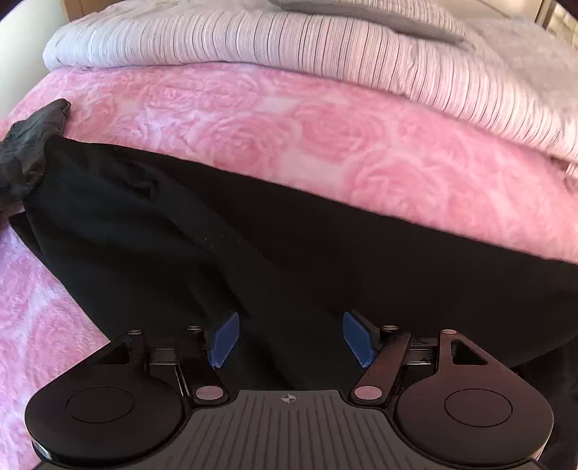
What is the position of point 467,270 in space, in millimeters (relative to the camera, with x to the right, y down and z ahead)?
(230, 17, 272)

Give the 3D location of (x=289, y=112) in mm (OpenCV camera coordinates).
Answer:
(12, -205, 341)

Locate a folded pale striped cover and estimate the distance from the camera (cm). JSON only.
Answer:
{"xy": [324, 50], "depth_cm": 32.6}

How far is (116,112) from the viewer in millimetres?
392

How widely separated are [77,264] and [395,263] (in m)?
0.372

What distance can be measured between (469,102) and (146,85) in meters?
0.598

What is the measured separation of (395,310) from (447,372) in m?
0.214

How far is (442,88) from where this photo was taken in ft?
1.020

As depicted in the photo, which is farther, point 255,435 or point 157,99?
point 157,99

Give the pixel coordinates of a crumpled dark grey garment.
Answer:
(25, 152)

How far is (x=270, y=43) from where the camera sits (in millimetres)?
333

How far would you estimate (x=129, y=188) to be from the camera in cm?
28.1

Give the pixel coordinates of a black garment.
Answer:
(253, 259)

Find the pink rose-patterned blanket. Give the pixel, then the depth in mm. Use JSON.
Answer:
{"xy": [324, 133], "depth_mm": 325}

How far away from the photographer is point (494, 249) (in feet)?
0.908

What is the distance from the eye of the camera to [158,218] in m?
0.266

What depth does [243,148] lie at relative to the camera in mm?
321

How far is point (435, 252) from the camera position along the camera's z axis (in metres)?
0.281

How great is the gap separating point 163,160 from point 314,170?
200mm

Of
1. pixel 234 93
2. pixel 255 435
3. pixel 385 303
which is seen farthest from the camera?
pixel 234 93

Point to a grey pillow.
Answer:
(379, 14)

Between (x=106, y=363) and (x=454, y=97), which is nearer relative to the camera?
(x=106, y=363)
